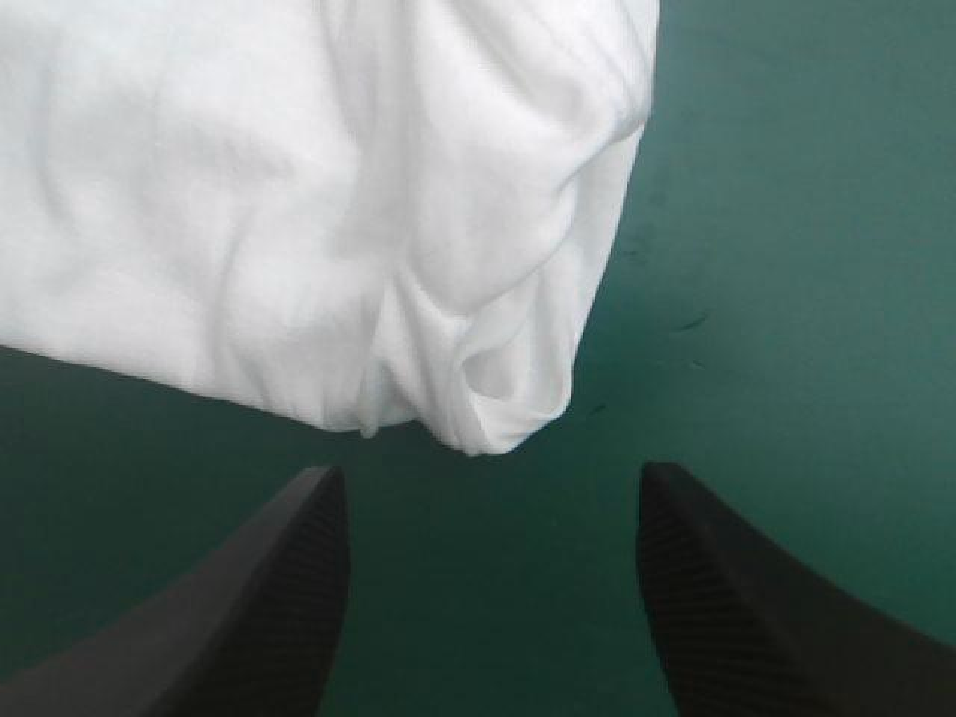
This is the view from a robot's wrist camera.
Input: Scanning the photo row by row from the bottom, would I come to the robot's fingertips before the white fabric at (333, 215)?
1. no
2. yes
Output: 2.
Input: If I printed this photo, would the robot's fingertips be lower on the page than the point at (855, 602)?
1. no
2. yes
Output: 1.
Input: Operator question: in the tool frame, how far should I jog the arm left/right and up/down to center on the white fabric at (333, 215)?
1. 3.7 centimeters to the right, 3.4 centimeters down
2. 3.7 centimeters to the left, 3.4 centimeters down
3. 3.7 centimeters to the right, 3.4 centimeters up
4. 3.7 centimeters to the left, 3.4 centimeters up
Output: 4.
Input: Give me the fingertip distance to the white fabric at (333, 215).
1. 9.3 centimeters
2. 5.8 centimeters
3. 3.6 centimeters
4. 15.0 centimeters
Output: 1.
